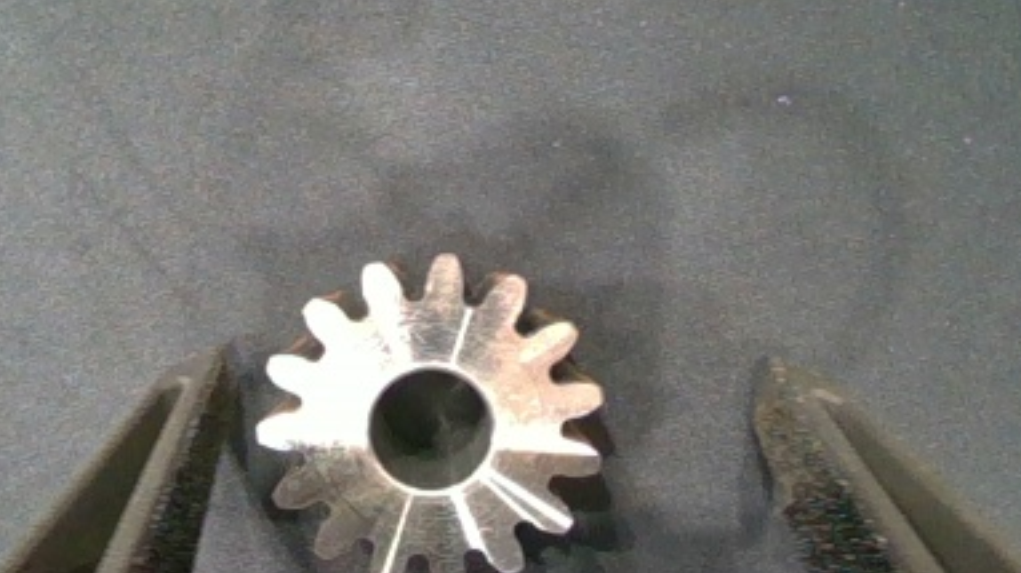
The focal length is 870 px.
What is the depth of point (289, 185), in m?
0.12
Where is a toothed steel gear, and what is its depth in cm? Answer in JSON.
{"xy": [430, 438], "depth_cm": 12.0}
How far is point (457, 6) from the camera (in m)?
0.12
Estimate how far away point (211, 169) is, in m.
0.12
